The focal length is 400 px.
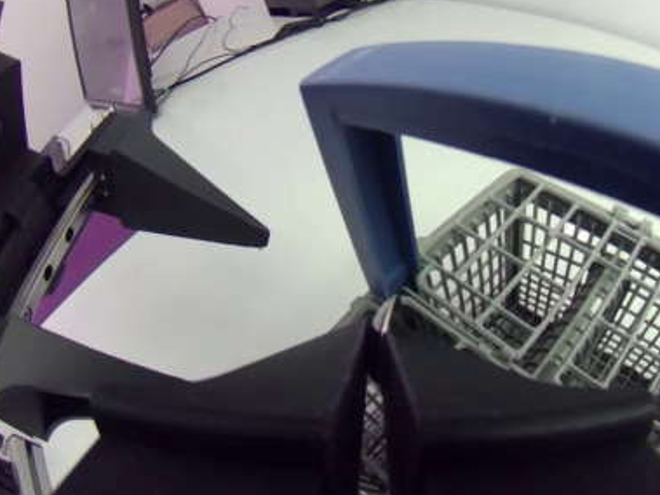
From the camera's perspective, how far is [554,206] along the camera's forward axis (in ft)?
0.470

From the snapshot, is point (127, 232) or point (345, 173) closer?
point (345, 173)

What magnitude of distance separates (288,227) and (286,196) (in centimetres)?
4.4

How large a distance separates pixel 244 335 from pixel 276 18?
844 millimetres

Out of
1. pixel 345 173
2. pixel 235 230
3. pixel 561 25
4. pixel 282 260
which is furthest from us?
pixel 561 25

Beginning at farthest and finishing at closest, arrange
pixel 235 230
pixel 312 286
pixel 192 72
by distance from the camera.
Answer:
pixel 192 72 > pixel 312 286 > pixel 235 230

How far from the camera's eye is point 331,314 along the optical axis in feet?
0.937

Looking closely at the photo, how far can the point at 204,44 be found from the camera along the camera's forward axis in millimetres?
935

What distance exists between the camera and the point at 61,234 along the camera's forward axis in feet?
0.441

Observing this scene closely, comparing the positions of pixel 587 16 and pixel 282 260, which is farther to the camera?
pixel 587 16

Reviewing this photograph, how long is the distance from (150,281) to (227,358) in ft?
0.487

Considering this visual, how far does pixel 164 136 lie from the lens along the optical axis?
1.982ft

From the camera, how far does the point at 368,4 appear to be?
68.8cm

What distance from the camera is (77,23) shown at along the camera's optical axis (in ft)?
2.708

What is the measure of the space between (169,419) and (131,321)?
372mm

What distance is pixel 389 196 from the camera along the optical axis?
0.333ft

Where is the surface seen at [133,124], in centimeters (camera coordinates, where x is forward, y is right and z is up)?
(15.4, -8.8, 5.2)

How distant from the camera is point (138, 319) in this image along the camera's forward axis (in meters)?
0.356

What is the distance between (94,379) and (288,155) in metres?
0.367

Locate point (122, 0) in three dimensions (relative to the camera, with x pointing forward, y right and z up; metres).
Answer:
(0.545, -0.395, 0.433)

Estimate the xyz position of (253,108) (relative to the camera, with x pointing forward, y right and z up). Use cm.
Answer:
(54.4, -11.5, 19.8)

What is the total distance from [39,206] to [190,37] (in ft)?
3.964

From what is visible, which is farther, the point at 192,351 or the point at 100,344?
the point at 100,344
